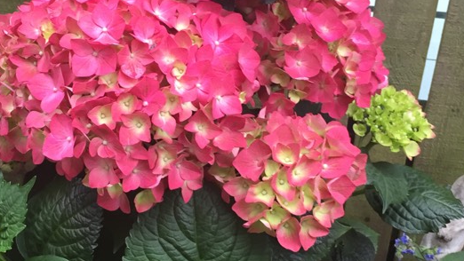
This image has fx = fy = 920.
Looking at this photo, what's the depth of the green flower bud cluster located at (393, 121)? Looks like 95.3cm.
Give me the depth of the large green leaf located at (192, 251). It's 82.0cm away.
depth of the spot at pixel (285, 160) 77.2cm, roughly.
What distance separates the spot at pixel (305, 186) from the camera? Around 77.2cm.
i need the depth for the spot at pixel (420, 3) Depth: 108.7cm.
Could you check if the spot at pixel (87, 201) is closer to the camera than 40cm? no
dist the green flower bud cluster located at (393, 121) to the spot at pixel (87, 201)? It's about 33.4cm.
